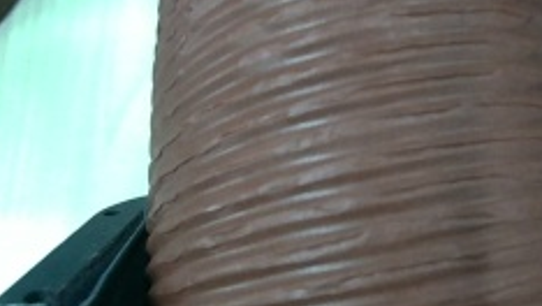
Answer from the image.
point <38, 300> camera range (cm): 6.6
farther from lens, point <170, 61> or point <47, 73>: point <47, 73>
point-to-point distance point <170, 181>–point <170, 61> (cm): 1.8
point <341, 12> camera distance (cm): 6.1
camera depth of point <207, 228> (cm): 6.4
